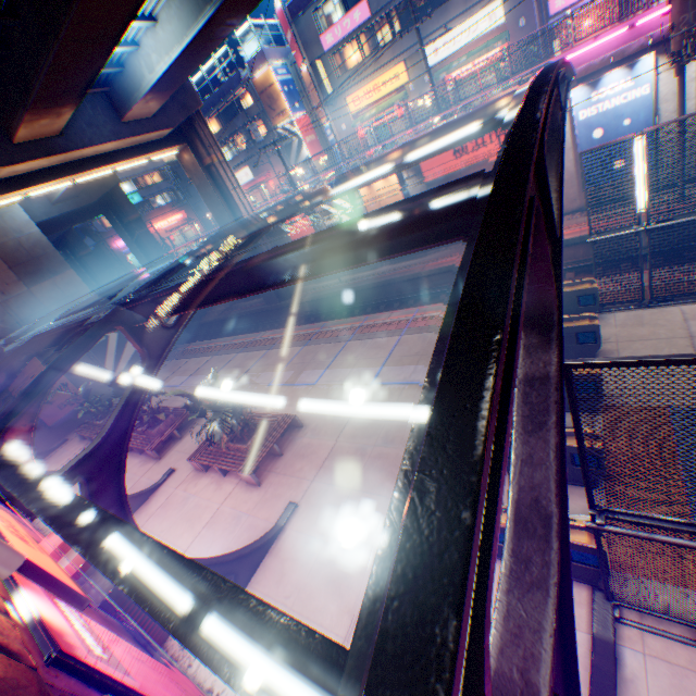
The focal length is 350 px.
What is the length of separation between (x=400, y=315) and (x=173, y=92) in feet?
55.6

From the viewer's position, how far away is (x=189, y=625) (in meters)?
1.32

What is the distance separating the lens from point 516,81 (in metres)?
16.2

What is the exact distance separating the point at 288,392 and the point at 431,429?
14.8 m

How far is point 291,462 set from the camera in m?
11.5

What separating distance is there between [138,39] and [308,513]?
20962 millimetres

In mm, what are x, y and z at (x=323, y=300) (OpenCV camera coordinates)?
(-1842, -3562, 26203)

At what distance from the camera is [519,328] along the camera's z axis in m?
1.58

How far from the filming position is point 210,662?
1.17 meters

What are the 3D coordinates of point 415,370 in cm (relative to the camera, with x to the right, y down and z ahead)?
(251, 82, 1284)

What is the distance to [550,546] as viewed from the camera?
197cm

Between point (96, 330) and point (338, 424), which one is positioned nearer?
point (96, 330)

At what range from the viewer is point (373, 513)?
862 cm

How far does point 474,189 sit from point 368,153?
2133 centimetres

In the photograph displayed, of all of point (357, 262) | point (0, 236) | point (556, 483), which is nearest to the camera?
point (556, 483)

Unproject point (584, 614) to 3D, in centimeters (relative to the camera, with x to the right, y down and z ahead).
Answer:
(374, 422, 550)

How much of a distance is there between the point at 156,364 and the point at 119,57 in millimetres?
17716

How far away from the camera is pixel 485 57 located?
2427 centimetres

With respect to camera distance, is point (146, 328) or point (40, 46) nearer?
point (146, 328)

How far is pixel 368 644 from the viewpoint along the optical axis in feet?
2.99

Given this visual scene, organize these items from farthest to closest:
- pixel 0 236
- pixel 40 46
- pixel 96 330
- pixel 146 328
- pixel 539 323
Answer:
pixel 0 236 → pixel 40 46 → pixel 146 328 → pixel 96 330 → pixel 539 323

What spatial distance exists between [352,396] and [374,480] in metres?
4.14

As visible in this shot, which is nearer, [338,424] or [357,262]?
[357,262]
